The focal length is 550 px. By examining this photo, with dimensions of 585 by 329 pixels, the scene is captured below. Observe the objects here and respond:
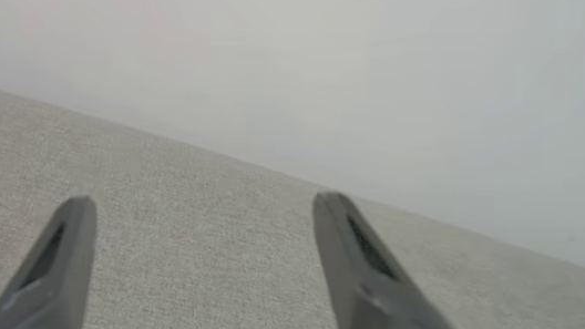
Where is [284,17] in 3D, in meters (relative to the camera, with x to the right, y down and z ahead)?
(-0.009, -0.158, 0.582)

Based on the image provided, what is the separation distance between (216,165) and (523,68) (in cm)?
40.4

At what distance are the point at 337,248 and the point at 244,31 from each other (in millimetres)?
519

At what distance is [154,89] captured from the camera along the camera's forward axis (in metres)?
0.598

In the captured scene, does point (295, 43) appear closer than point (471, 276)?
No

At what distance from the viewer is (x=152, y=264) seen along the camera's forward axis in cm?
31.3

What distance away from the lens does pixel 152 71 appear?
0.587 m

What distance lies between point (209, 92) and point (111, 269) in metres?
0.346

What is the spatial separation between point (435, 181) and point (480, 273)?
272mm

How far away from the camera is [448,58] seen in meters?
0.639

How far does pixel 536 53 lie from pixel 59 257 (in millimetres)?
666

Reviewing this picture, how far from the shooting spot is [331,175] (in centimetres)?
69.5

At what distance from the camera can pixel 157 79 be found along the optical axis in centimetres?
59.3

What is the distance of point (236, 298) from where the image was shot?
0.316 metres

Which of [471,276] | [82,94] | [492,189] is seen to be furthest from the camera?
[492,189]

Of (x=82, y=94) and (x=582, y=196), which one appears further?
(x=582, y=196)

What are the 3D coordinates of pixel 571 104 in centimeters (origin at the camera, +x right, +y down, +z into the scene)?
(32.9, -7.2, 69.6)

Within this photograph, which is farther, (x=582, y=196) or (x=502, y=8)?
(x=582, y=196)

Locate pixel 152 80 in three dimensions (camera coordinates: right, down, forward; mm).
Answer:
(-157, -94, 592)

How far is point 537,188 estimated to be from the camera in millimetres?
756

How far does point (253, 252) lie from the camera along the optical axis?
0.362m

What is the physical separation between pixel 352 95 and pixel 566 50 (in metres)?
0.246

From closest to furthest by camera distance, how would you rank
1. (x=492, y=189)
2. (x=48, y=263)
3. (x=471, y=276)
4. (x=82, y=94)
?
1. (x=48, y=263)
2. (x=471, y=276)
3. (x=82, y=94)
4. (x=492, y=189)
